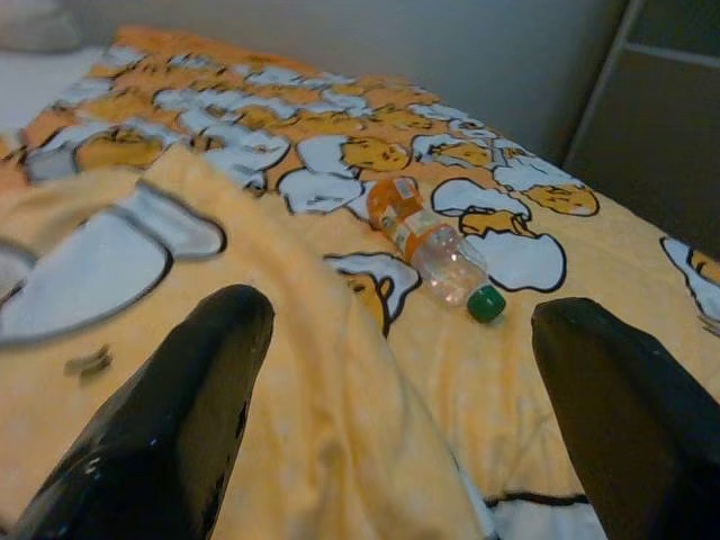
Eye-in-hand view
What's the distance from my viewpoint to the spot at pixel <669, 381>? No need to be exact. -> 3 inches
Is the gap between the camera and the spot at pixel <21, 419> smaller than 20 inches? -> yes
How far is the spot at pixel <669, 381> away from the spot at pixel <196, 134>? No need to be exact. -> 26 inches
In this picture, how far from the camera is the spot at pixel <203, 312>? No need to be exact. -> 3 inches
What is the depth value of the spot at pixel <135, 135>? No need to be exact. -> 23 inches
Please report the distance between the lens and the spot at pixel <259, 59>. No need to be exact. -> 43 inches
